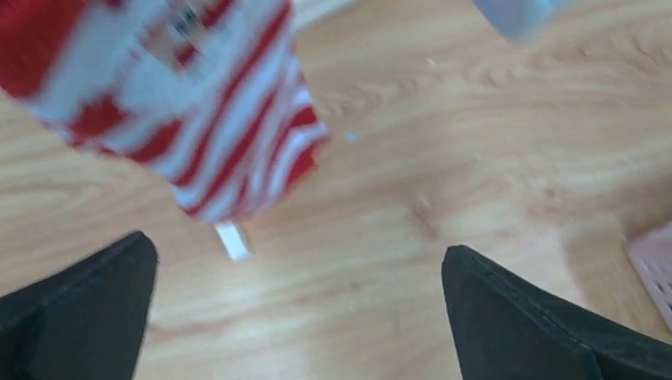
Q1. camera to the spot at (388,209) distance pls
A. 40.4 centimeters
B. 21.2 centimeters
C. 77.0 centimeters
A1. A. 40.4 centimeters

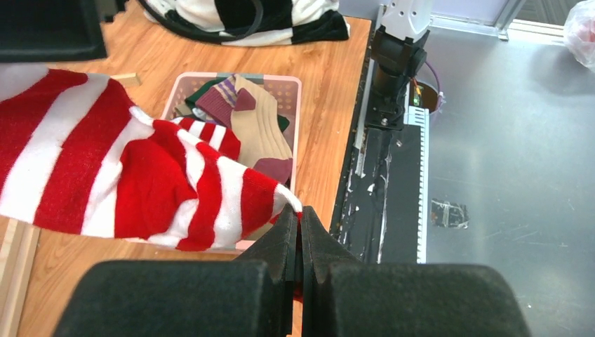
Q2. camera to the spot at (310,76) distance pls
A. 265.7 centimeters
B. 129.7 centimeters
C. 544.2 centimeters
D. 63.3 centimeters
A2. D. 63.3 centimeters

